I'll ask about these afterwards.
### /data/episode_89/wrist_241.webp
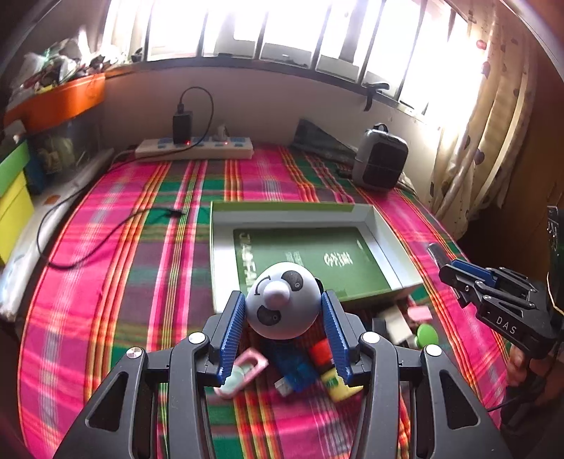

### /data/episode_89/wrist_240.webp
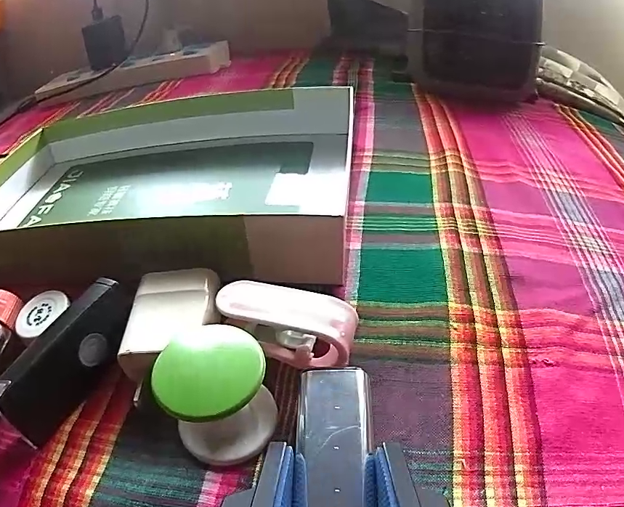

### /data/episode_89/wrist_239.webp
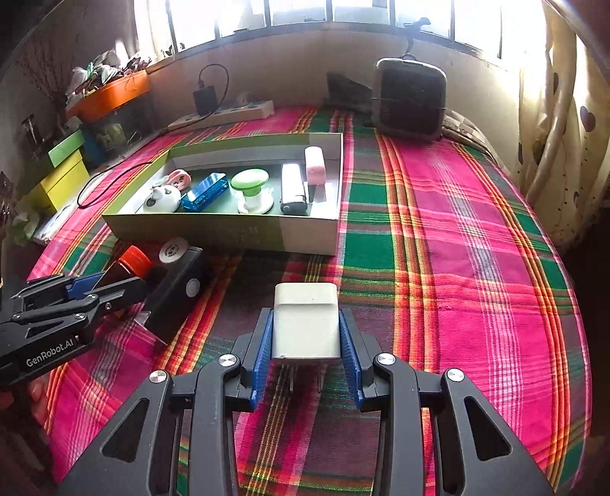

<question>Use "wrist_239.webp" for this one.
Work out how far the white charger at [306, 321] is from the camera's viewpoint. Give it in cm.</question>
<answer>Around 10.9 centimeters.</answer>
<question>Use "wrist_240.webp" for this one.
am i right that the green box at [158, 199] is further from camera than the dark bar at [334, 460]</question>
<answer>yes</answer>
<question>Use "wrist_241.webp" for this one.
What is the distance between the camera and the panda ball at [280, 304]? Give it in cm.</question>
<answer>About 10.6 centimeters from the camera.</answer>
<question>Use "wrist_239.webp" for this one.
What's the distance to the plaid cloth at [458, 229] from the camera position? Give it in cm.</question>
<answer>17.9 centimeters or so.</answer>
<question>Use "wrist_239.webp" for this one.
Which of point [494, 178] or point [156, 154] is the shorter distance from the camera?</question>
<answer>Point [494, 178] is in front.</answer>
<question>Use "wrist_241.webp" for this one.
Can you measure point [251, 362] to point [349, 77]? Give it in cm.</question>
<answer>It's about 64.3 centimeters.</answer>
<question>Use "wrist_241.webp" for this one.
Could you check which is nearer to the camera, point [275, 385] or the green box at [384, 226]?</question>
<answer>point [275, 385]</answer>
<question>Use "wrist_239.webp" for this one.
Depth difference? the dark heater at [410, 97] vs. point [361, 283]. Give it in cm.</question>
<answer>About 11.0 centimeters further away.</answer>
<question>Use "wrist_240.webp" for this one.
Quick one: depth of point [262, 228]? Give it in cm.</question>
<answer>Estimated at 17.1 centimeters.</answer>
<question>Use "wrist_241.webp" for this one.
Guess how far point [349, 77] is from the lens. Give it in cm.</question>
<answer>That's 44.6 centimeters.</answer>
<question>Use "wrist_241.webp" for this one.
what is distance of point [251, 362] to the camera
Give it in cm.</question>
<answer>14.9 centimeters, roughly.</answer>
